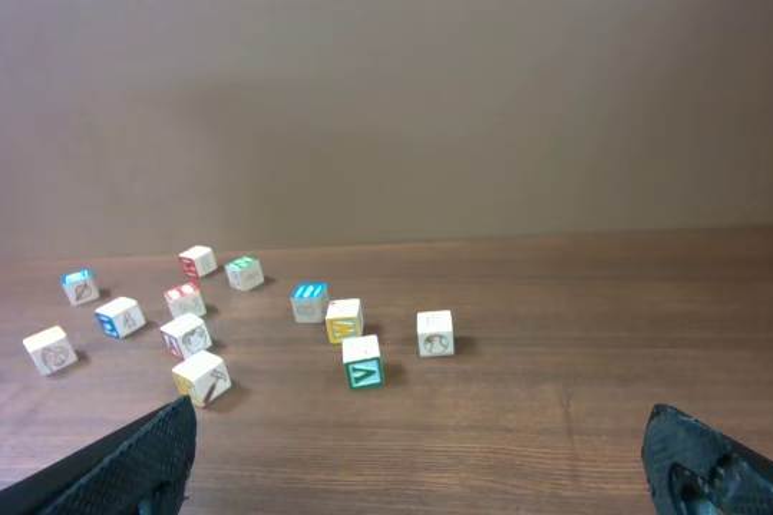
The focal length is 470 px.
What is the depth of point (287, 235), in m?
0.651
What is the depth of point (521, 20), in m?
0.507
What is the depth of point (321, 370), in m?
0.403
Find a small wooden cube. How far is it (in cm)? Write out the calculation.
Position in the image: (200, 373)
Edge pixels: (190, 357), (214, 398)
Size in the image = √((214 - 190)² + (398 - 357)²) = 48 px
Physical size ≈ 3.9 cm
Depth = focal length · physical size / size in the image = 470 · 3.9 / 48 = 38.2 cm
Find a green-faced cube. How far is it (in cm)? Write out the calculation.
Position in the image: (362, 362)
Edge pixels: (358, 337), (366, 387)
Size in the image = √((366 - 358)² + (387 - 337)²) = 51 px
Physical size ≈ 4.0 cm
Depth = focal length · physical size / size in the image = 470 · 4.0 / 51 = 36.9 cm
